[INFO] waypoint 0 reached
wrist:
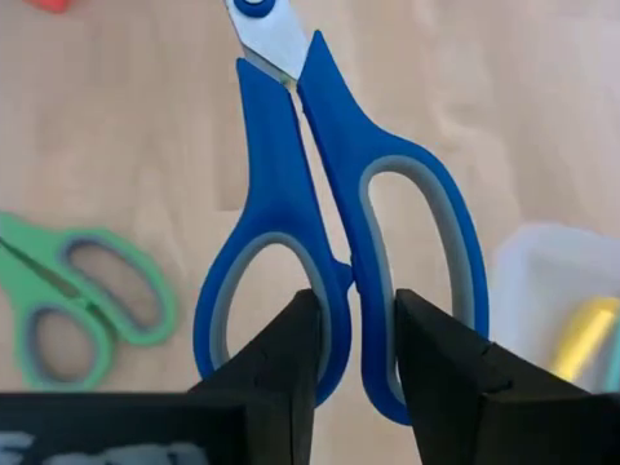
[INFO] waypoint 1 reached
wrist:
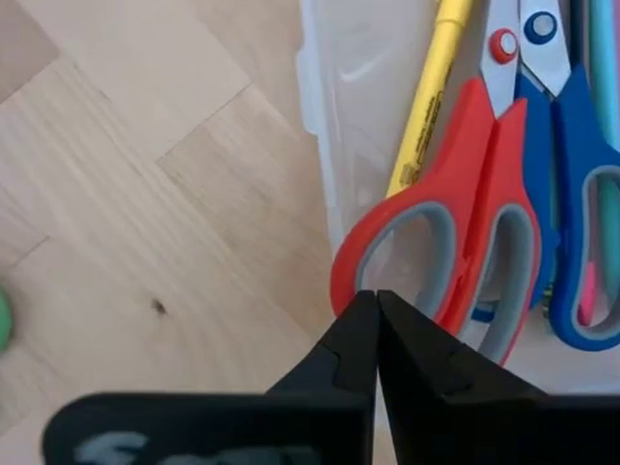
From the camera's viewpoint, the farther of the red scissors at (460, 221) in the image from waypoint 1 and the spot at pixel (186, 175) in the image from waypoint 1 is the spot at pixel (186, 175) in the image from waypoint 1.
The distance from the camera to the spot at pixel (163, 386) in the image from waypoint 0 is 20.5 cm.
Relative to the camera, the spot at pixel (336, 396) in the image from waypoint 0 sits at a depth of 21.8 cm.
